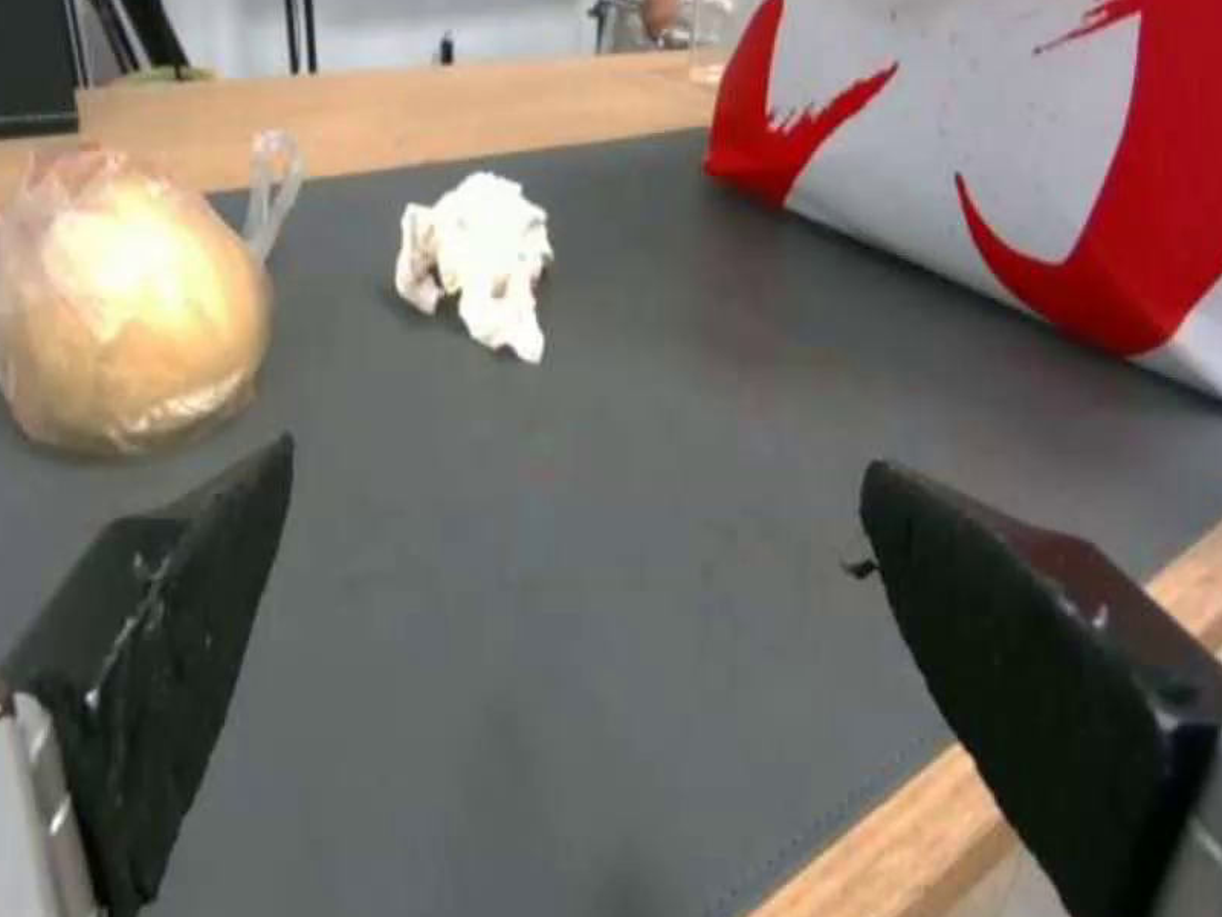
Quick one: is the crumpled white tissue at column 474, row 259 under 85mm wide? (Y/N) Y
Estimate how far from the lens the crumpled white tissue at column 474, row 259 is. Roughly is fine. 0.30m
